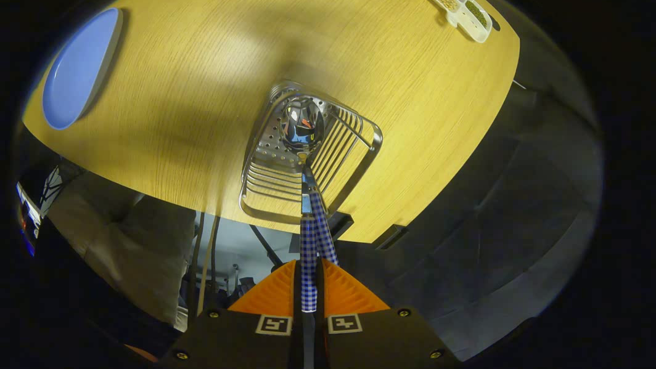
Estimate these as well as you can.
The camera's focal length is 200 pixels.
<question>At which pixel can you see a yellow wooden table, and how far away, in cm?</question>
<answer>(188, 76), 12.6 cm</answer>
<question>The spot at pixel (221, 202) — depth?</question>
<answer>It's about 22.9 cm away.</answer>
<question>Where in the image do you see a metal spoon, and how far from the camera (in cm)?</question>
<answer>(309, 260), 12.7 cm</answer>
